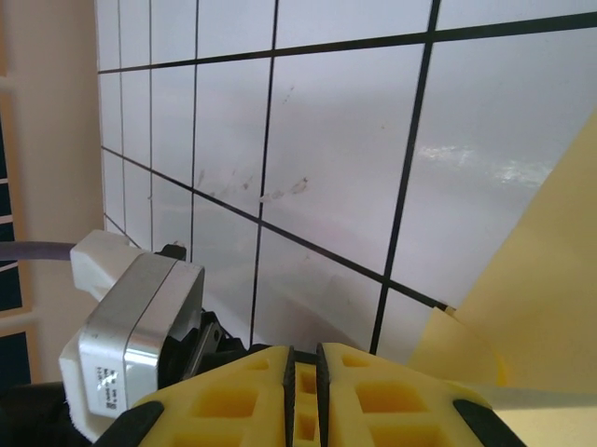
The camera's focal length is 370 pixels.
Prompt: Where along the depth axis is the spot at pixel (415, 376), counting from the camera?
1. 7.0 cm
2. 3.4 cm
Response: 1.

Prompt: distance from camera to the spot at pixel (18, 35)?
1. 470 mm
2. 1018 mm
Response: 1.

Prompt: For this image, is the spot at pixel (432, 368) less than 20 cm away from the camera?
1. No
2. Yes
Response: 2.

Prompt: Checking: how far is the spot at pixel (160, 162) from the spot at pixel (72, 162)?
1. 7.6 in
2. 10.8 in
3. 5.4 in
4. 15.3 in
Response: 2.

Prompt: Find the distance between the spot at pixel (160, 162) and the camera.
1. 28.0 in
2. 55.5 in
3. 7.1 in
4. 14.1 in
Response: 4.

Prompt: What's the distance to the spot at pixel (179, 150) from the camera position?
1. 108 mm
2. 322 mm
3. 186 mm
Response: 2.

